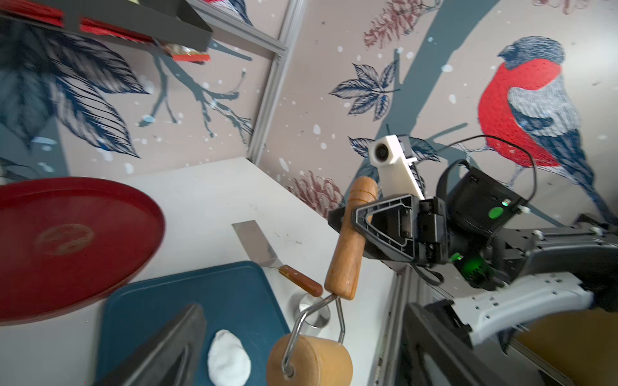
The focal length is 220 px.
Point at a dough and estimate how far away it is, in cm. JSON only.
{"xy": [228, 358], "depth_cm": 33.1}
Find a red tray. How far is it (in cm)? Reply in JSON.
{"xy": [82, 229], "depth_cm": 41.4}
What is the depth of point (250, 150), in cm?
95.2
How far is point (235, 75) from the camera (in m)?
0.723
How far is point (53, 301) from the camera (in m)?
0.317
